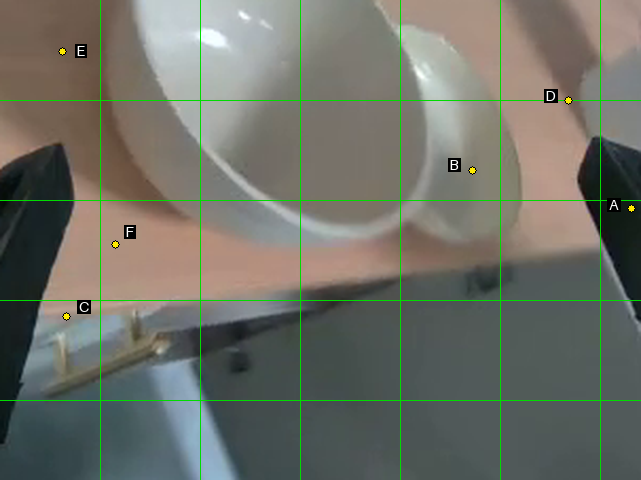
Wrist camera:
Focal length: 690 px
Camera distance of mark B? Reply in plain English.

The depth is 45.2 cm.

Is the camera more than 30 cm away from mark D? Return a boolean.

true

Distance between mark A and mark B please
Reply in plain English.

That's roughly 35.0 cm.

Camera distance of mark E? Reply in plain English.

27.3 cm from the camera.

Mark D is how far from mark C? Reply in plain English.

They're about 51.3 cm apart.

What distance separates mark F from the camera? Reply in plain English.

26.9 cm, roughly.

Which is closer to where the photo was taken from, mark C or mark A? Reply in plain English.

It looks like mark A is nearer.

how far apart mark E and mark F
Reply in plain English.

Roughly 8.3 cm in a straight line.

